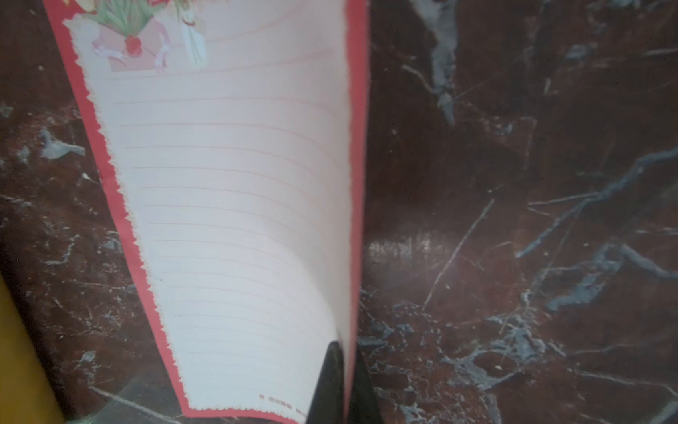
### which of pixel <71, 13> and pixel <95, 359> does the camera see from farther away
Pixel <95, 359>.

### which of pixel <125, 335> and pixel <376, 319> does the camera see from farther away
Pixel <125, 335>.

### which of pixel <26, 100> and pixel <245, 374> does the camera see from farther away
Pixel <245, 374>.

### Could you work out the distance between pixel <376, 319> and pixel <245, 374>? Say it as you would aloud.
Ten centimetres.

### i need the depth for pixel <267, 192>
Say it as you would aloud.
Twelve centimetres.

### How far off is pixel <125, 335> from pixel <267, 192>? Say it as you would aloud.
Fourteen centimetres.

